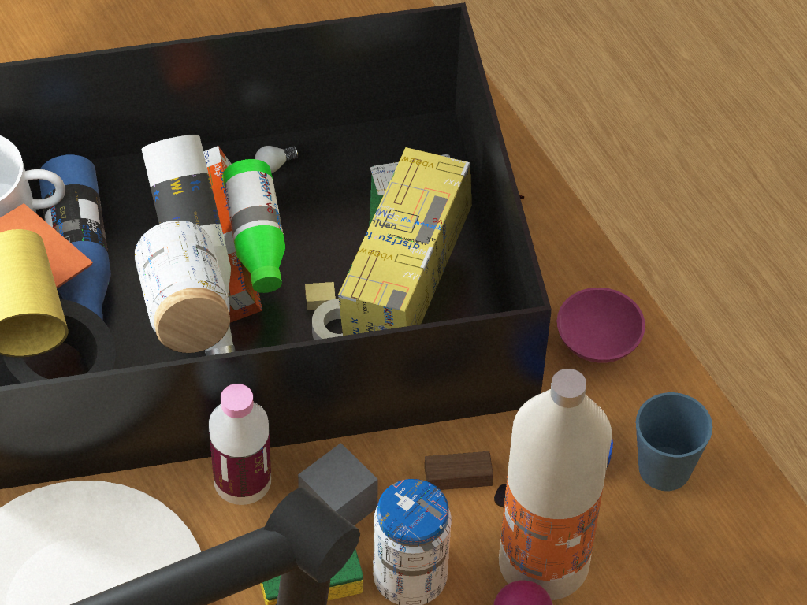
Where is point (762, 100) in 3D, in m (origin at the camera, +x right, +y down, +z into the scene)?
(0.541, -0.305, 3.535)

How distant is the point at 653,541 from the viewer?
227.9 cm

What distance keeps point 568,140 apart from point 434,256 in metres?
1.181

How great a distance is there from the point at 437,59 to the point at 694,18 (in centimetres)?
120.4

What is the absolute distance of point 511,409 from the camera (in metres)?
2.360

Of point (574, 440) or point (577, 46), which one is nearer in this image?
point (574, 440)

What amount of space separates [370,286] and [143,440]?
26.7 centimetres

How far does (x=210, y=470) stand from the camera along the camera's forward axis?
2316 millimetres

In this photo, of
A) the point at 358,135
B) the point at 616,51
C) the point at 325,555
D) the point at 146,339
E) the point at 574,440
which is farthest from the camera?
the point at 616,51

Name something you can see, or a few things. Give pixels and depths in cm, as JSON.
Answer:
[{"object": "block", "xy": [342, 484], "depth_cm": 224.6}, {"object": "jar", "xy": [411, 542], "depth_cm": 213.2}]

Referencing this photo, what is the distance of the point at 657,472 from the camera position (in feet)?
7.475

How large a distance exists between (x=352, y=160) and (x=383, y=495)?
0.512m

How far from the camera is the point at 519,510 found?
83.86 inches

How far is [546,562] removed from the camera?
217.9 cm

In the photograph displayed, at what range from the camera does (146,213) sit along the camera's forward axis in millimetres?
2495

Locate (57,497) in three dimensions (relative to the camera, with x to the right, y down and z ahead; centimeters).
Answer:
(-33.6, 18.9, 227.1)

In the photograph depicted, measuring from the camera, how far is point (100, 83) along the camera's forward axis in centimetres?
244.0

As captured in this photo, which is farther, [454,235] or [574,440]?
[454,235]
